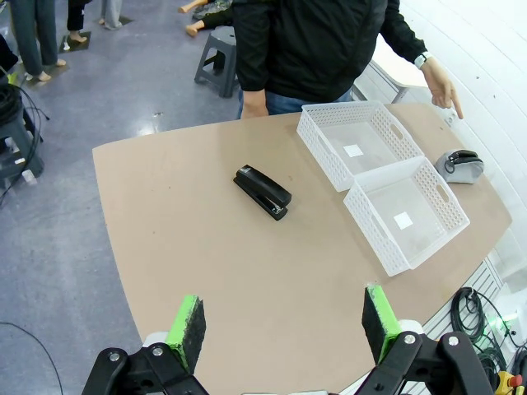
Question: If the black stapler were pushed straight away from the grey pouch, which way would it move from the camera's view, left or right?
Answer: left

Question: Is the list [the black stapler, the grey pouch] already sorted by image x from smallest to largest, with x growing rightward?
Answer: yes

